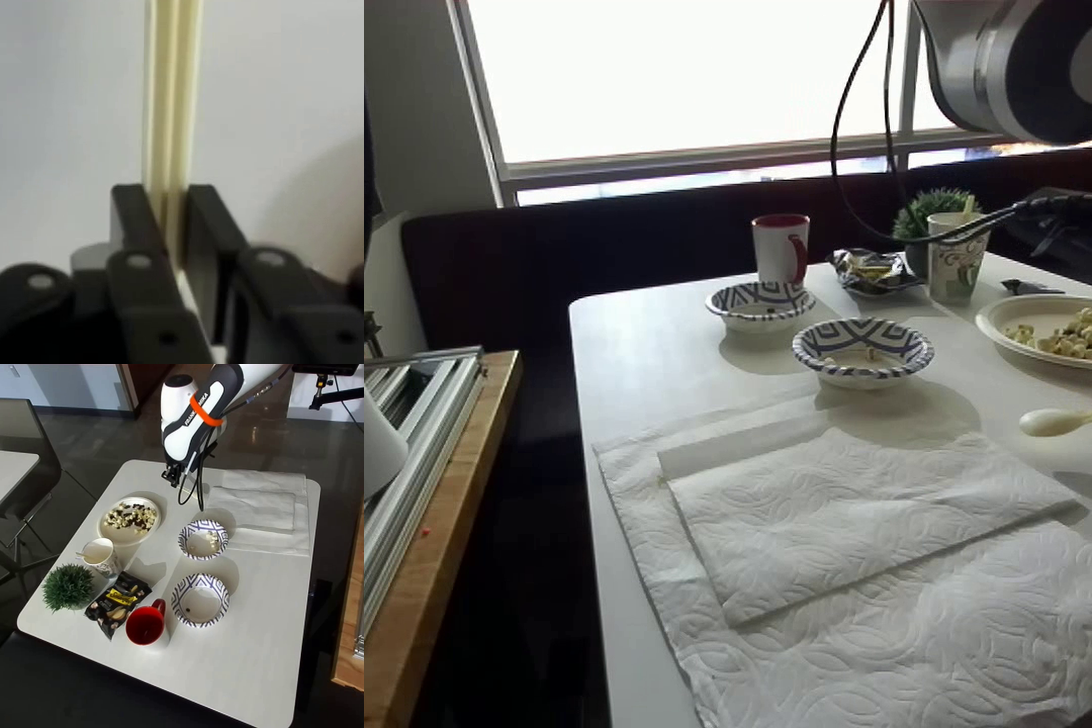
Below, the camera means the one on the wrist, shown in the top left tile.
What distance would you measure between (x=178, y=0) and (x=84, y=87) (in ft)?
0.167

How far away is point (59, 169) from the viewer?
0.201 metres

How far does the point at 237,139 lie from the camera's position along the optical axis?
0.686 ft

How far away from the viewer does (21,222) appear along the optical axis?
209 mm

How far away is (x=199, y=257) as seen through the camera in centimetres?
16.1

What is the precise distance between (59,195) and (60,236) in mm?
16

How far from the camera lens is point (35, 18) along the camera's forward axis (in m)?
0.174

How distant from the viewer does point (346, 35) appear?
19.8 centimetres

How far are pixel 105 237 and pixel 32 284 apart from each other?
0.102 metres

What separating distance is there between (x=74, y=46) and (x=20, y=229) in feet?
0.205

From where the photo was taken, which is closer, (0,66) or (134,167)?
(0,66)

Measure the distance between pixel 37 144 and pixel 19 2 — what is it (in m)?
0.042

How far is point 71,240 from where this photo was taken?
0.217 meters

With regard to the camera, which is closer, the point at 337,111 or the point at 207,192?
the point at 207,192

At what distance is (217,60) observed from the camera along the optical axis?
193 millimetres

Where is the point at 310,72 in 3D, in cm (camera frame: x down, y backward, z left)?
(-3.0, -20.1, -3.4)

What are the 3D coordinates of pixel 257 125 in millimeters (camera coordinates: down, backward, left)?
(-16, -208, -21)

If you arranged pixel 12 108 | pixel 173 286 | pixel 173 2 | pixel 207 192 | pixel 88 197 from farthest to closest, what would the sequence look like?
pixel 88 197
pixel 12 108
pixel 207 192
pixel 173 2
pixel 173 286

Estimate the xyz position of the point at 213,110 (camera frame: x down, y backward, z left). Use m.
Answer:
(-0.020, -0.202, -0.008)

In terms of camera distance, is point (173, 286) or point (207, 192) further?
point (207, 192)

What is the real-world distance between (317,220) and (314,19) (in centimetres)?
6.9

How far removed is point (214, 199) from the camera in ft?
0.534

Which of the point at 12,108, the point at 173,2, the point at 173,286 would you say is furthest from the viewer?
the point at 12,108
